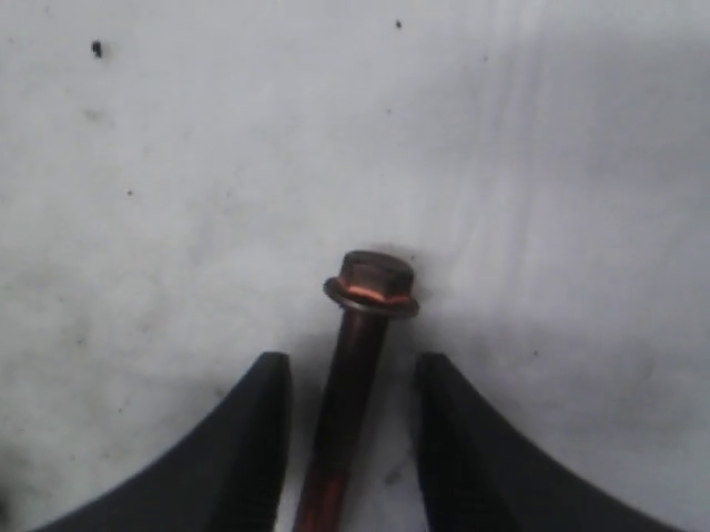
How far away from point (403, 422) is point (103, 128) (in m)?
0.101

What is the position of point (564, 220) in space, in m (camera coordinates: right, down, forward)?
(0.046, -0.005, 0.120)

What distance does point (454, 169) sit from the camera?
0.403 feet

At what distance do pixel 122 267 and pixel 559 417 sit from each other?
0.358 feet

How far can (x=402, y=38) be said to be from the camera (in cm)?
12.3

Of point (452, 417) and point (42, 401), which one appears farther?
point (42, 401)

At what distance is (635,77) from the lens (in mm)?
116

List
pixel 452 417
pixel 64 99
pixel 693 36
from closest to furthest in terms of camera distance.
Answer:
1. pixel 452 417
2. pixel 693 36
3. pixel 64 99

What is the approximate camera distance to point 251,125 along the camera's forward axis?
129 millimetres

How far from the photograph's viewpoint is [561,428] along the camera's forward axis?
0.122 m

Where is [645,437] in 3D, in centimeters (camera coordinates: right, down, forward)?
(6.3, 4.3, 12.0)

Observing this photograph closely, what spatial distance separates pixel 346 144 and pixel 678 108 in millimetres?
71

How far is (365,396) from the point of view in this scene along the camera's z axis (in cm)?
12.0

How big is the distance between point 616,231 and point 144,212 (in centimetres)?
10.9

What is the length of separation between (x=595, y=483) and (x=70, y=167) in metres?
0.144

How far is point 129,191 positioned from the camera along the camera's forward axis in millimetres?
134

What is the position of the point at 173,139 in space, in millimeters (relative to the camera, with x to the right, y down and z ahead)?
(-44, -25, 132)

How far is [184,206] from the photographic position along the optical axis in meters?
0.133

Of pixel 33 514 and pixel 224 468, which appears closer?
pixel 224 468

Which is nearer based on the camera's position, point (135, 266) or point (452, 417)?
point (452, 417)

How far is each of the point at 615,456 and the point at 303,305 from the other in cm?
7.7

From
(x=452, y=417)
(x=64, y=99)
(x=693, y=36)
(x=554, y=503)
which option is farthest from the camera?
(x=64, y=99)

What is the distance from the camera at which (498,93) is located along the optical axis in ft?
0.395
